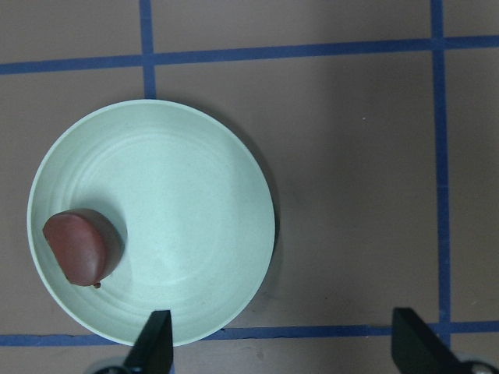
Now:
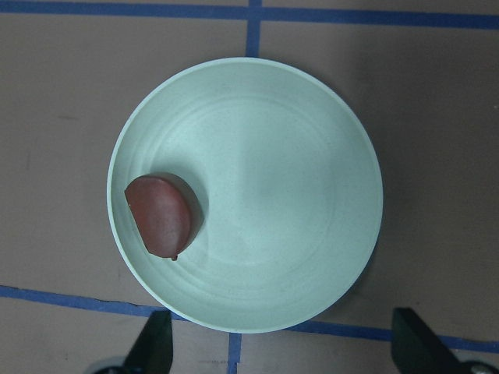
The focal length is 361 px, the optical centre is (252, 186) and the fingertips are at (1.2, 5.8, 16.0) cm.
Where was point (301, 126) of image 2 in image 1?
[200, 153]
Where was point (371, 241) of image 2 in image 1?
[269, 248]
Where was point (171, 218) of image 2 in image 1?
[87, 249]
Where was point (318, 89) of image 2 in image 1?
[206, 121]
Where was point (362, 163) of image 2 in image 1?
[255, 180]
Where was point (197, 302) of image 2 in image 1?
[125, 325]
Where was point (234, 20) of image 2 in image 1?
[130, 67]
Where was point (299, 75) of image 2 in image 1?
[187, 110]
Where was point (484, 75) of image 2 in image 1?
[350, 94]
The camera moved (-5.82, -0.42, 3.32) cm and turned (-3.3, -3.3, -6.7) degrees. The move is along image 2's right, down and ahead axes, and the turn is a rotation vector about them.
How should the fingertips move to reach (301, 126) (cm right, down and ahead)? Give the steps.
Match in image 1: (200, 153)
Lens distortion: small
With the camera's turn undone = (200, 153) rotated by (3.3, 3.3, 6.7) degrees = (226, 128)
Parallax in x = 226 - 301 = -75 px
Pixels from centre = 226 - 252 = -26 px
Depth = (focal length × move right - pixels from centre × move ahead) / parallax = (361 × (-5.82) - (-26) × 3.32) / (-75) = (-2101.02 - (-86.32)) / (-75) = -2014.7 / (-75) = 26.9 cm
Right of the camera = (x - centre x) × depth / focal length = (301 - 252) × 26.9 / 361 = 3.7 cm
Down from the camera = (y - centre y) × depth / focal length = (126 - 186) × 26.9 / 361 = -4.5 cm
Offset = (right, down, depth) - fingertips = (3.7, -4.5, 26.9) - (1.2, 5.8, 16.0) = (2.5, -10.3, 10.9) cm
Between the fingers? no
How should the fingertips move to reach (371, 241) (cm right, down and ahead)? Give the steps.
Match in image 1: (269, 248)
Lens distortion: small
With the camera's turn undone = (269, 248) rotated by (3.3, 3.3, 6.7) degrees = (284, 230)
Parallax in x = 284 - 371 = -87 px
Pixels from centre = 284 - 252 = 32 px
Depth = (focal length × move right - pixels from centre × move ahead) / parallax = (361 × (-5.82) - 32 × 3.32) / (-87) = (-2101.02 - 106.24) / (-87) = -2207.26 / (-87) = 25.4 cm
Right of the camera = (x - centre x) × depth / focal length = (371 - 252) × 25.4 / 361 = 8.4 cm
Down from the camera = (y - centre y) × depth / focal length = (241 - 186) × 25.4 / 361 = 3.9 cm
Offset = (right, down, depth) - fingertips = (8.4, 3.9, 25.4) - (1.2, 5.8, 16.0) = (7.2, -1.9, 9.4) cm
Between the fingers? no
